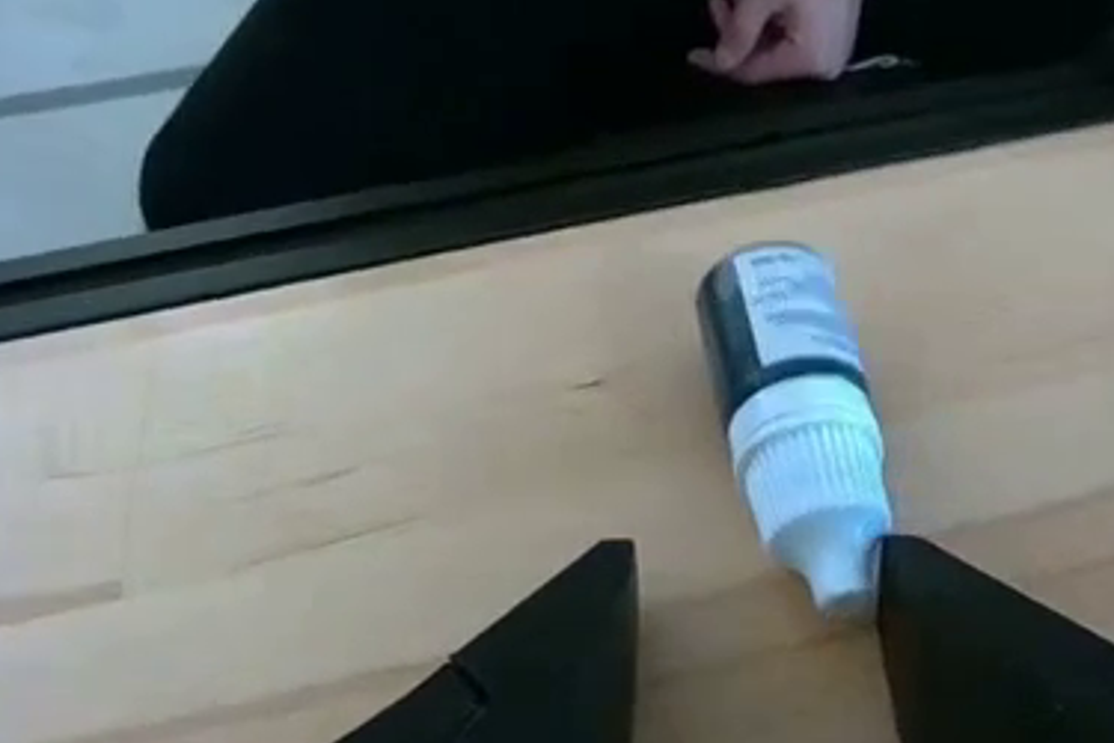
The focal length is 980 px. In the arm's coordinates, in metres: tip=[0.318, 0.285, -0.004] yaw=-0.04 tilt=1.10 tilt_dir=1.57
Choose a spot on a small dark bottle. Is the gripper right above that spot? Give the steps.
Small dark bottle: pixel (785, 417)
Spot straight below the gripper: (781, 594)
Error right in the image: about 0.001 m
Error up in the image: about 0.016 m
Image right, in the arm's axes = (cos(yaw), sin(yaw)) = (cos(-0.04), sin(-0.04)) = (0.999, -0.040)
Image up, in the arm's axes = (-sin(yaw), cos(yaw)) = (0.040, 0.999)
Move = error right * image right + error up * image up = 0.001 * (0.999, -0.040) + 0.016 * (0.040, 0.999) = (0.002, 0.016) m
New position = tip + move = (0.318, 0.285) + (0.002, 0.016) = (0.320, 0.301) m
Distance to move = sqrt(0.002^2 + 0.016^2) = 0.016 m
Lined up (within 0.02 m)? 0.016 < 0.02, so yes
